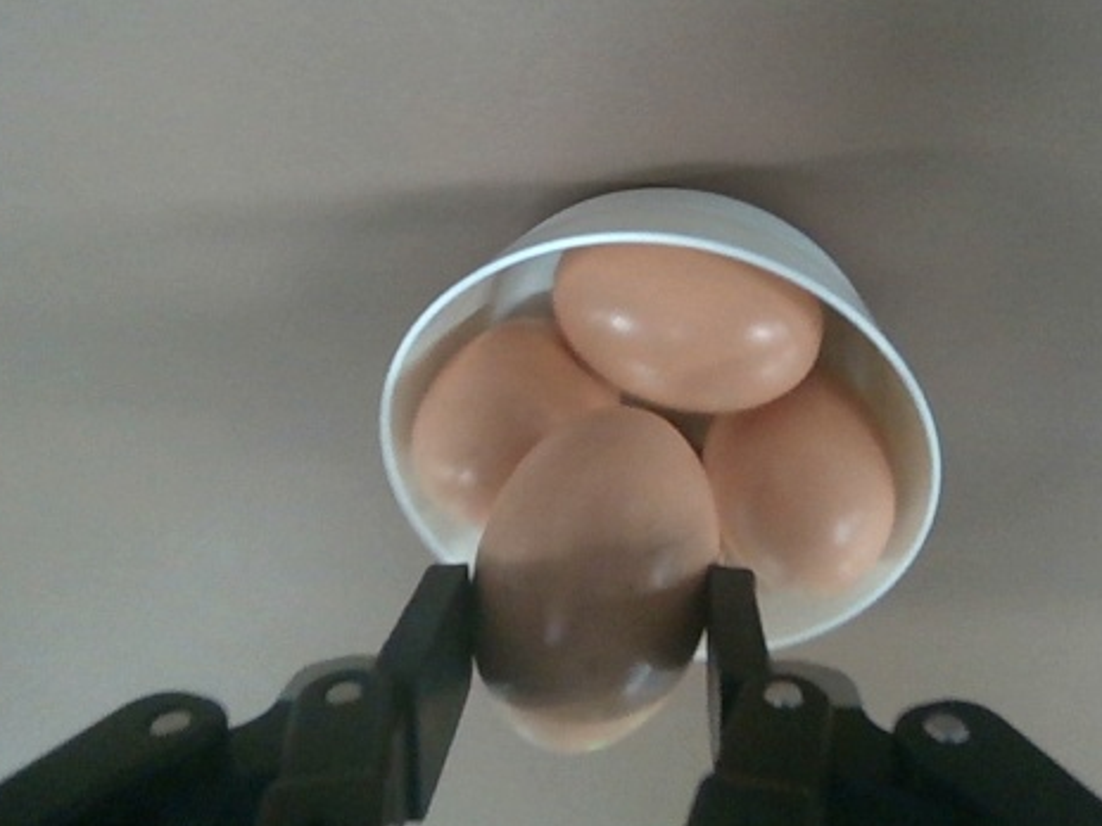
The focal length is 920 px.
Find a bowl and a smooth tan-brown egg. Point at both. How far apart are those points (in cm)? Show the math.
Bowl: at (640, 212), depth ≈ 18.9 cm
Smooth tan-brown egg: at (799, 468), depth ≈ 19.3 cm
Gap in the image plane ≈ 6.3 cm
Depth gap = 19.3 - 18.9 = 0.4 cm
Distance = √(gap in the image plane² + depth gap²) = √(6.3² + 0.4²) = 6.3 cm
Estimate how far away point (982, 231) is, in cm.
20.8
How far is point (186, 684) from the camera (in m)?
0.345
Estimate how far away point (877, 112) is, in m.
0.197
